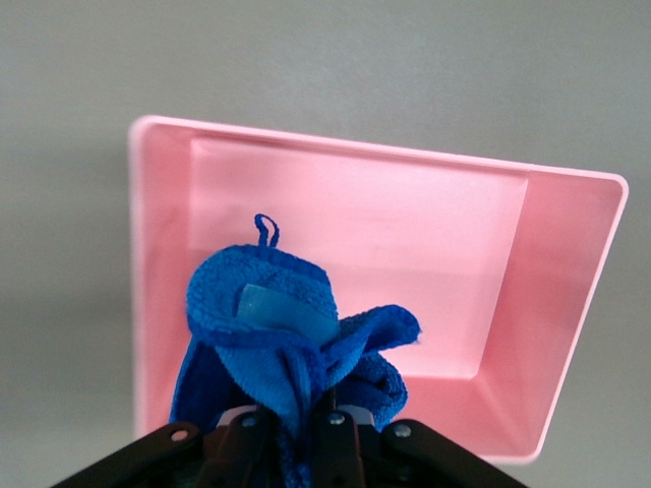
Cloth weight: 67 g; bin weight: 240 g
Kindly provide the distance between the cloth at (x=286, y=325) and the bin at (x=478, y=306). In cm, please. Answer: Approx. 29.5 centimetres.
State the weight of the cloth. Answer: 67 g
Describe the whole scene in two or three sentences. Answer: A black gripper holds a bunched-up blue cloth over an open pink plastic bin. The bin is otherwise empty and sits on a plain grey surface.
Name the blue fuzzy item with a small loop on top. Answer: A cloth or small towel
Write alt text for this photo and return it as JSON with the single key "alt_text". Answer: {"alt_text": "A black gripper holding a crumpled blue cloth above a pink plastic bin on a grey surface"}
